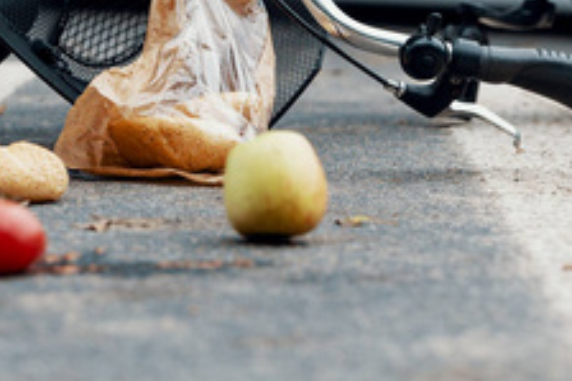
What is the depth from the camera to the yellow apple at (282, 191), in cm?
235.7
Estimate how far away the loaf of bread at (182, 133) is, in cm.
287.9
